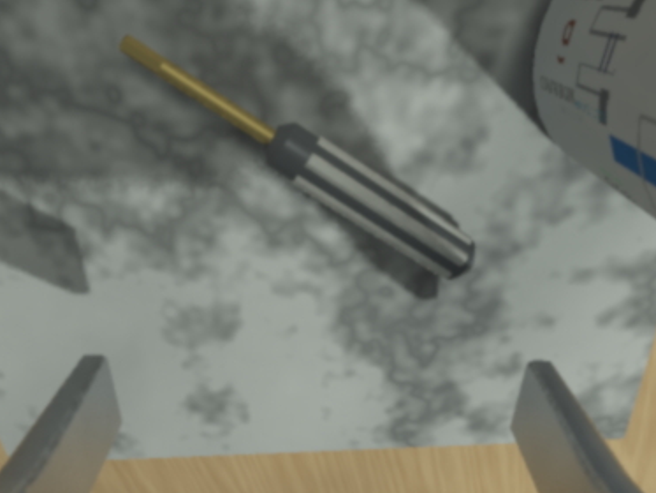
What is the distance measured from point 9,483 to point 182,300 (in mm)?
73

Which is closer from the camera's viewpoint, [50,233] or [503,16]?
[503,16]

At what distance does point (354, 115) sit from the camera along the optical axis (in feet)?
0.415

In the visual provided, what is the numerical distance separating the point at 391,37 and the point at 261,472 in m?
0.167

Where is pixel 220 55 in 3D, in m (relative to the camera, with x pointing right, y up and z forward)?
(-0.027, 0.048, 0.119)

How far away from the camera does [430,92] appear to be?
0.406 ft

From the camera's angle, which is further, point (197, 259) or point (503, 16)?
point (197, 259)

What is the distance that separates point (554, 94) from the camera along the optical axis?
10.7 cm

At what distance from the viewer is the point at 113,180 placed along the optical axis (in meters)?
0.135

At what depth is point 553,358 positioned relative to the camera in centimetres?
16.8

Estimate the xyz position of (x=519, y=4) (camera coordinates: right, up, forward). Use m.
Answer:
(0.046, 0.058, 0.114)

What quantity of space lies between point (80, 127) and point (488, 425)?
0.554 ft

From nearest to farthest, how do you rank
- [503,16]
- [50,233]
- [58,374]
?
[503,16] < [50,233] < [58,374]

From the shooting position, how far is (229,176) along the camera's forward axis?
13.5cm

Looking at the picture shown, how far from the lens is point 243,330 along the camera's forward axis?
161 millimetres

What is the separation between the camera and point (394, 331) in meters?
0.162
